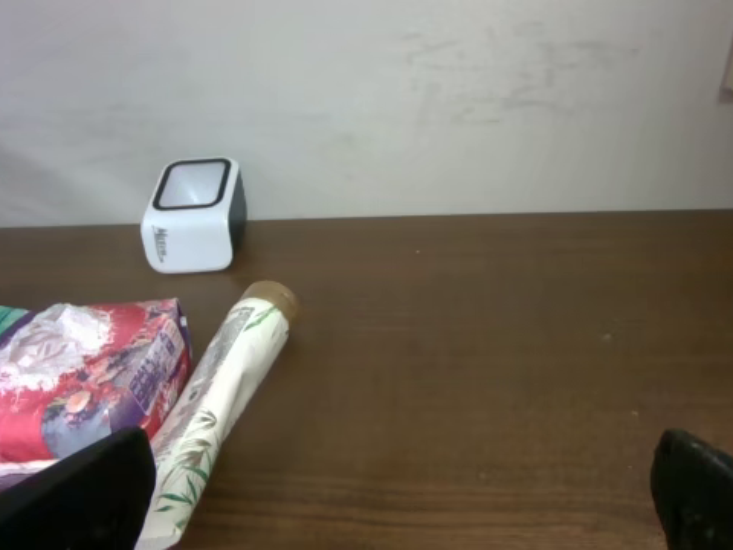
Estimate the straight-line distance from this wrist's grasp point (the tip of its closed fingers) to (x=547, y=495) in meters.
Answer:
0.217

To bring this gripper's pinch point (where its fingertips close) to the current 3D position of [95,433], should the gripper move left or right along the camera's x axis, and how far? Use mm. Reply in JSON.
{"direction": "left", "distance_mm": 155}

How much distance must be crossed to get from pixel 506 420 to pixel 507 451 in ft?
0.082

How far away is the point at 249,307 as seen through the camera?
37.2 centimetres

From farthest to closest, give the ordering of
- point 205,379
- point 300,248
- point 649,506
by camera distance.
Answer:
1. point 300,248
2. point 205,379
3. point 649,506

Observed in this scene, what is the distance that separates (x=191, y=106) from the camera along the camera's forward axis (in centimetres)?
59.1

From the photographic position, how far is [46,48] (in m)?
0.575

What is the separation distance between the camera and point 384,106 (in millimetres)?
568

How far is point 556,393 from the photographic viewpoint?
33.8 centimetres

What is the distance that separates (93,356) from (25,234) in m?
0.446

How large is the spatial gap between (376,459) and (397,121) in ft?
1.312

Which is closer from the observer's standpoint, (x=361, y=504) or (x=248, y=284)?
(x=361, y=504)

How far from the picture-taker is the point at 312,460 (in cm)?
30.7

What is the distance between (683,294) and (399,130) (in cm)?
34.5

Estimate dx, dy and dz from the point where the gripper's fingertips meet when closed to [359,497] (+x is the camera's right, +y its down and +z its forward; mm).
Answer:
(-9, 91, 186)

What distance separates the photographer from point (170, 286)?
517 millimetres

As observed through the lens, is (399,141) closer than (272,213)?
Yes

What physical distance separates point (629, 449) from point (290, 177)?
475 mm

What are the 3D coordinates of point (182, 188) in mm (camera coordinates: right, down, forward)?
(-198, -93, 547)

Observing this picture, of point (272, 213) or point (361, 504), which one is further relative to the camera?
point (272, 213)

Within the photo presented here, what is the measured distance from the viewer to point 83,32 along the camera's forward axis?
0.564 m

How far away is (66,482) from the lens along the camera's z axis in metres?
0.075

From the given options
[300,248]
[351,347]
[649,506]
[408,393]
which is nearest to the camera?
[649,506]

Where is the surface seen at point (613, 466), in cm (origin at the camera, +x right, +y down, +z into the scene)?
(14.5, 11.3, 28.2)

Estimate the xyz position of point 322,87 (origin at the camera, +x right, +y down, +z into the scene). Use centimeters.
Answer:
(-4.9, -21.3, 56.6)

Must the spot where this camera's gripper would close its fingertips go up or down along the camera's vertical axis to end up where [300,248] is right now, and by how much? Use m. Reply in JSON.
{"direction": "up", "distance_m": 0.065}

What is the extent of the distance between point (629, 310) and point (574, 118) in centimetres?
25.2
